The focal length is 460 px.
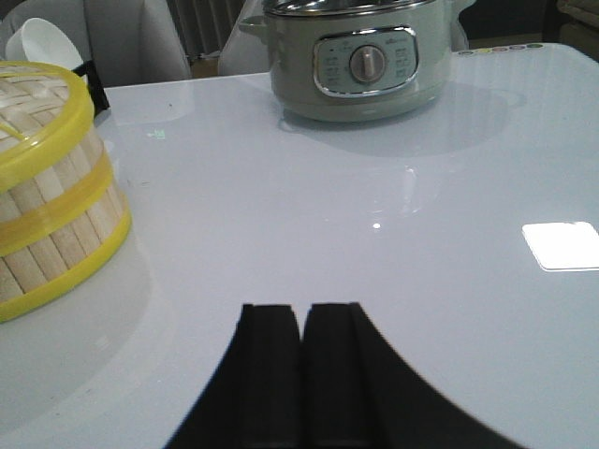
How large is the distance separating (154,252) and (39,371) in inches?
5.28

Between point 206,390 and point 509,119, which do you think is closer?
point 206,390

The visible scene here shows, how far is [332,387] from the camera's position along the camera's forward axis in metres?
0.084

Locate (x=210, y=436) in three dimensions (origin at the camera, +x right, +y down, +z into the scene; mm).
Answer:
(-13, 33, 69)

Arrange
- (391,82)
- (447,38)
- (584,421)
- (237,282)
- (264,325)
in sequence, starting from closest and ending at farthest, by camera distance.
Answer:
(264,325) → (584,421) → (237,282) → (391,82) → (447,38)

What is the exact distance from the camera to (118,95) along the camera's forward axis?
0.833 m

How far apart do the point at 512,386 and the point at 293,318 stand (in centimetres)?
22.0

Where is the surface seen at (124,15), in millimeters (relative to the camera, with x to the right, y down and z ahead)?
(-352, -407, 954)

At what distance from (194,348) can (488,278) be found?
0.217 meters

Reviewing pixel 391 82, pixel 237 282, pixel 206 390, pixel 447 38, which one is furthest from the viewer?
pixel 447 38

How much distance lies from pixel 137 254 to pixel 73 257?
5.4cm

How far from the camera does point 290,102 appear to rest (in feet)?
1.980

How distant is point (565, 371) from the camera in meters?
0.273

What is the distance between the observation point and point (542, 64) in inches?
27.96

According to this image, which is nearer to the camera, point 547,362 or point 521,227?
point 547,362

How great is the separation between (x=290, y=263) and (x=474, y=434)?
314 millimetres

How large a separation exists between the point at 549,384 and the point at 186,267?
27.8cm

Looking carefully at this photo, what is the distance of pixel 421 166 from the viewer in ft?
1.612

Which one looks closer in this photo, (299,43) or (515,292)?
(515,292)

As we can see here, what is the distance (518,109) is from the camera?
58.3 centimetres

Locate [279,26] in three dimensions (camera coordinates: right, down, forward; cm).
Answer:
(-2.1, -22.6, 56.1)

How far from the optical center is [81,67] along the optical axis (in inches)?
28.44

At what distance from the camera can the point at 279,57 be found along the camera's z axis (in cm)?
58.4
